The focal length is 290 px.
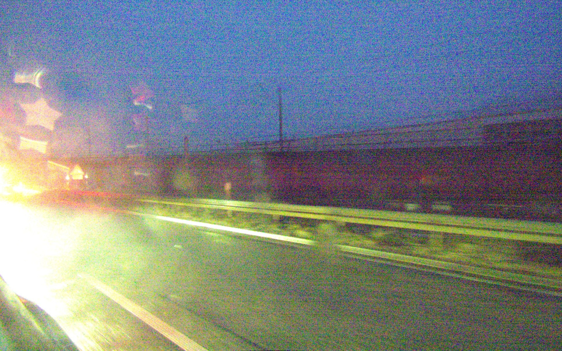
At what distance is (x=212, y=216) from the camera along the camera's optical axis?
9.97m

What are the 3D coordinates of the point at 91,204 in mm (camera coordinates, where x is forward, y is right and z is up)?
(16192, -10286, -1638)

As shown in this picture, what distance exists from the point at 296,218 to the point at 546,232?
469 cm

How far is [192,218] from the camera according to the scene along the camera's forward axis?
9.59m

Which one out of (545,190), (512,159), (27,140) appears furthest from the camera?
(27,140)

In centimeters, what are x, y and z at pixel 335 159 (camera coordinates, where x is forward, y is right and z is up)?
(1882, 375, 96)

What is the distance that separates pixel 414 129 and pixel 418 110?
1382 millimetres

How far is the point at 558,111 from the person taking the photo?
17.1 meters

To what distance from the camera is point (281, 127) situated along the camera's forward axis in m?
30.9

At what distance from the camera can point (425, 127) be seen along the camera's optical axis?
72.3 feet

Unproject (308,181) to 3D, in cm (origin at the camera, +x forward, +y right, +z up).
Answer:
(3009, 327, -73)

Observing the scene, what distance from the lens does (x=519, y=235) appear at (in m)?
4.30

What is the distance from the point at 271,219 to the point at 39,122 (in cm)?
2121

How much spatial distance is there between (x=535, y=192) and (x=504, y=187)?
1513mm

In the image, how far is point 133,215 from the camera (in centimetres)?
1192

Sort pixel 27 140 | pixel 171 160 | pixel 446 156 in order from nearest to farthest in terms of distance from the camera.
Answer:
pixel 446 156, pixel 27 140, pixel 171 160

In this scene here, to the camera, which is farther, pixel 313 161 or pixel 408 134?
pixel 408 134

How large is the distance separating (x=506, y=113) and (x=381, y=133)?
326 inches

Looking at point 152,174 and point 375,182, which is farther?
point 152,174

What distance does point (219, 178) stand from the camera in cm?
4126

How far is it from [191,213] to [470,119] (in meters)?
19.5

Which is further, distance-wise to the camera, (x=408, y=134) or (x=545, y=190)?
(x=408, y=134)

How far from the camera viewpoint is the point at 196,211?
10.6 meters
